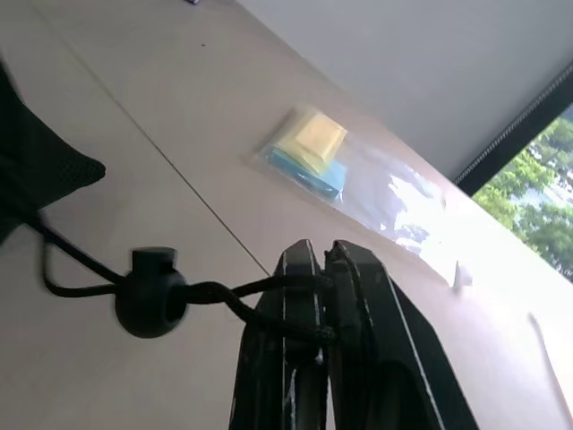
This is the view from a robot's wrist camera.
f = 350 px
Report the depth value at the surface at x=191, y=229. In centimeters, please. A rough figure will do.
~24 centimeters
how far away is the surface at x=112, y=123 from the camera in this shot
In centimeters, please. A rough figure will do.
~26 centimeters
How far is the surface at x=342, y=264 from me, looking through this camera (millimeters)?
~81 millimeters
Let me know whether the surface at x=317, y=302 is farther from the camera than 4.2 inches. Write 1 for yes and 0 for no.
0
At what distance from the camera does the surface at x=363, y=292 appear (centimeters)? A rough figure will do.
~7 centimeters
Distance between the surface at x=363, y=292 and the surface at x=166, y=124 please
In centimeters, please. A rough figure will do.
~26 centimeters
